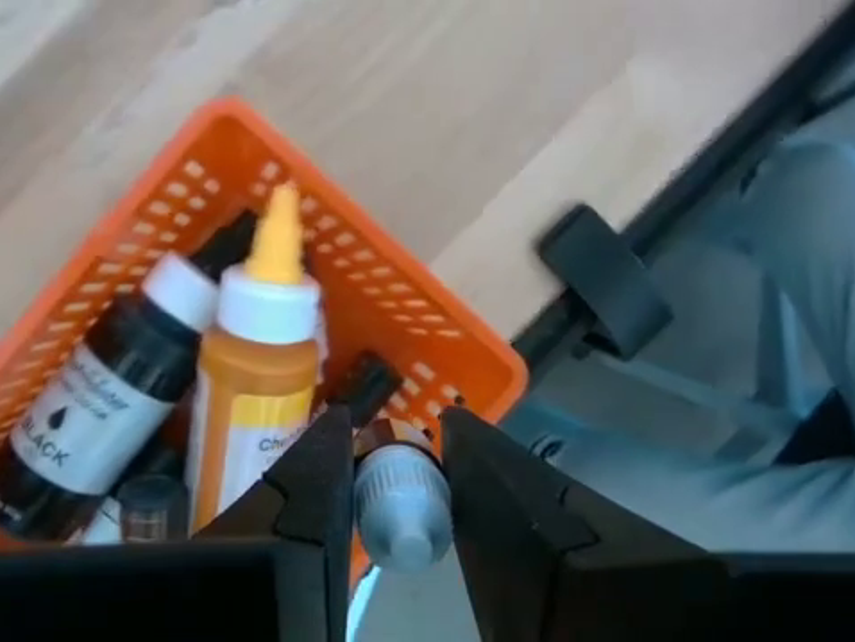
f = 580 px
### Should I tell someone to clear more table space for the white cap at <179, 287> than for the small dark bottle at <86, 426>?
(A) no
(B) yes
A

### Which half of the picture would contain the white cap at <179, 287>, left or right, after a flip that keeps the top and bottom edges where they are?
(A) left
(B) right
B

